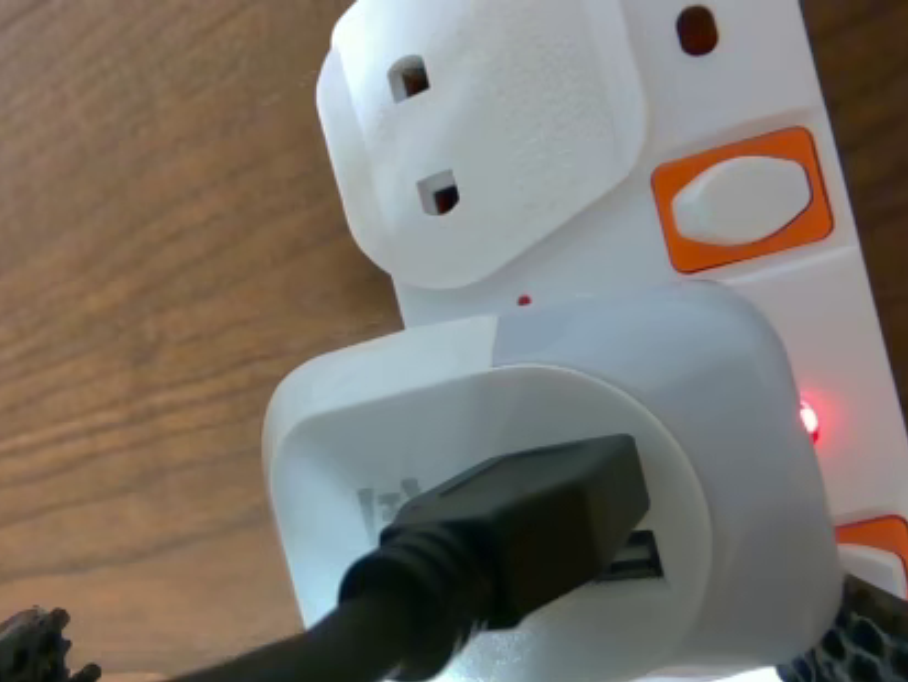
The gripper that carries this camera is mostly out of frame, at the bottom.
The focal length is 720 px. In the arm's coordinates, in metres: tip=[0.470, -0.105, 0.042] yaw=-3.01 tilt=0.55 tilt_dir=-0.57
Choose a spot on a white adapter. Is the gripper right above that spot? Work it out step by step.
White adapter: at (460, 392)
Going straight down, the gripper lands at: (392, 654)
Error right in the picture ~ 0.013 m
Error up in the picture ~ 0.037 m
Picture right, in the arm's axes = (cos(yaw), sin(yaw)) = (cos(-3.01), sin(-3.01)) = (-0.991, -0.131)
Picture up, in the arm's axes = (-sin(yaw), cos(yaw)) = (0.131, -0.991)
Move = error right * picture right + error up * picture up = 0.013 * (-0.991, -0.131) + 0.037 * (0.131, -0.991) = (-0.008, -0.038) m
New position = tip + move = (0.470, -0.105) + (-0.008, -0.038) = (0.462, -0.143) m
Distance to move = sqrt((-0.008)**2 + (-0.038)**2) = 0.039 m
Lined up (within 0.02 m)? 0.039 >= 0.02, so no
